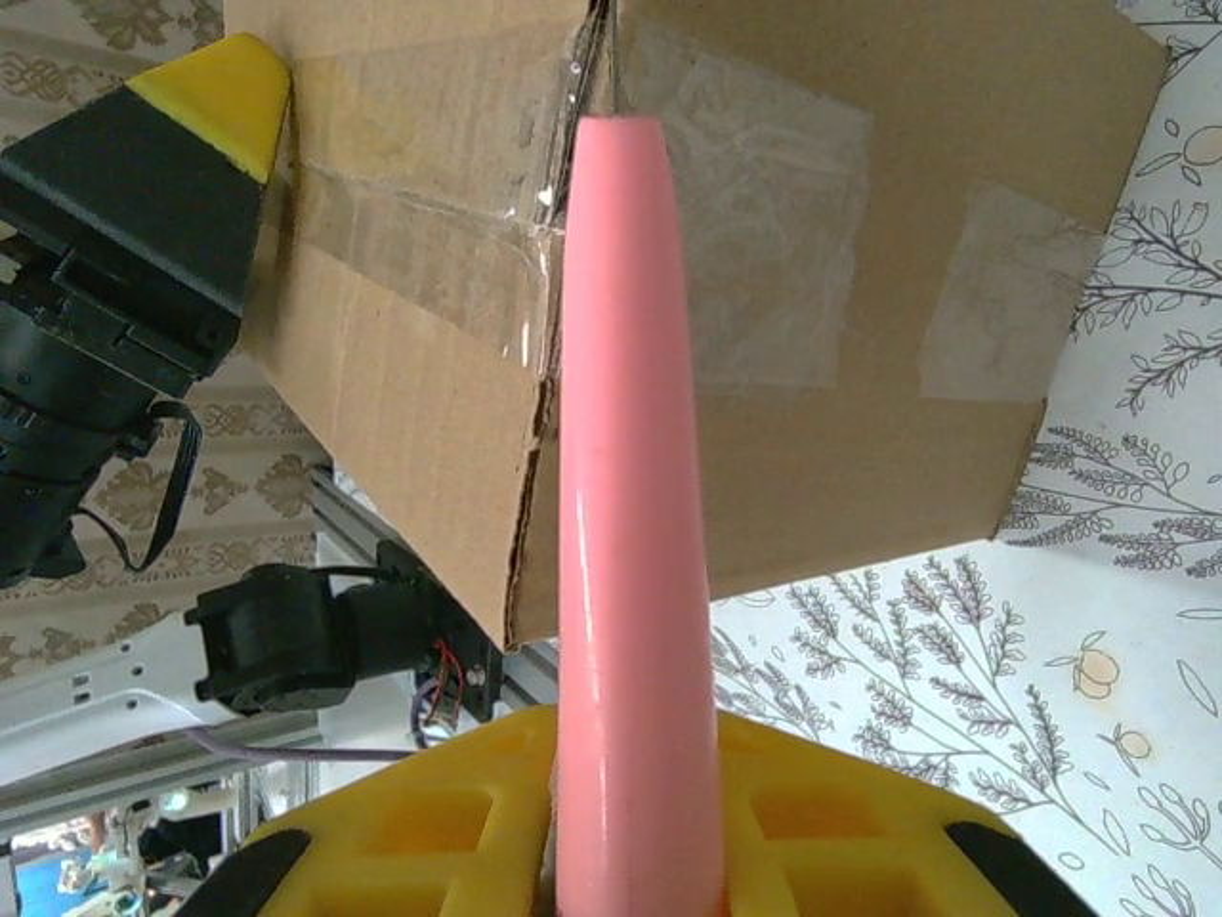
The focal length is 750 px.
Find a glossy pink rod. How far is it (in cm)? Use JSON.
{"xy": [638, 774], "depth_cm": 5.1}
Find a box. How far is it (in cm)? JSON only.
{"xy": [902, 170], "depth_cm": 13.7}
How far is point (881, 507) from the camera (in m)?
0.176
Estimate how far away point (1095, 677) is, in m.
0.201
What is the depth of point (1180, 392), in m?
0.182
